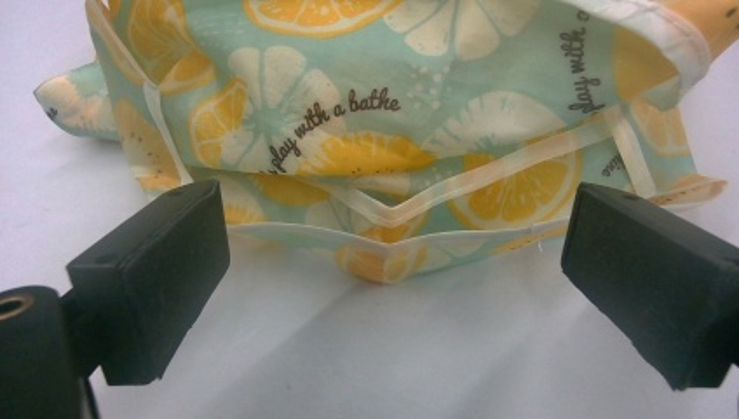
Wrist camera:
How far from the camera would you say the spot at (x=677, y=168) is, in centimetres? No need to be exact. Leave out the unit.
13
what depth is the spot at (x=23, y=149) at
I need it in centimetres. No need to be exact. Leave out the unit.
19
Does the camera see the spot at (x=112, y=304) at a greater distance than the spot at (x=318, y=376)? Return a boolean.
False
What's the depth of the spot at (x=117, y=75) in this frame, in centimetres? No need to be exact. Leave out the unit.
14
What's the distance from my viewpoint to the spot at (x=379, y=252), in centimetres? No need to be exact. Leave out the unit.
11
From the spot at (x=112, y=304), how far is the spot at (x=117, y=75), in centimetres? No need to be exact. Leave out the unit.
11
The spot at (x=549, y=154) — depth, in centimetres? No need to be exact. Leave out the unit.
12
